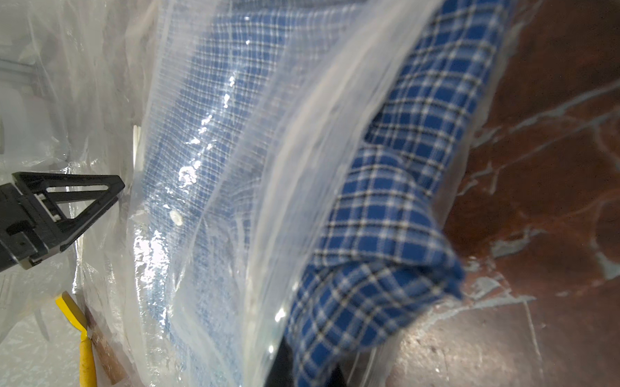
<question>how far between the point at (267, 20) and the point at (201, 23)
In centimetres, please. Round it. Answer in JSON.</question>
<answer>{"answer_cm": 7}</answer>
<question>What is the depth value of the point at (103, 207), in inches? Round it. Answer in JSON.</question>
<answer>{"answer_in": 9}</answer>
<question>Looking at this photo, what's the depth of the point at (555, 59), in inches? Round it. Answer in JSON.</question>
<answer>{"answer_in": 3}</answer>
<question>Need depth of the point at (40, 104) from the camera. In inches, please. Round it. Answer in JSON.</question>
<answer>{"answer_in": 14}</answer>
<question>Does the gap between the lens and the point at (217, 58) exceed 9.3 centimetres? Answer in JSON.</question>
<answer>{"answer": true}</answer>
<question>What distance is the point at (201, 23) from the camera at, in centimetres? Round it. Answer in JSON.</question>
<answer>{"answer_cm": 15}</answer>
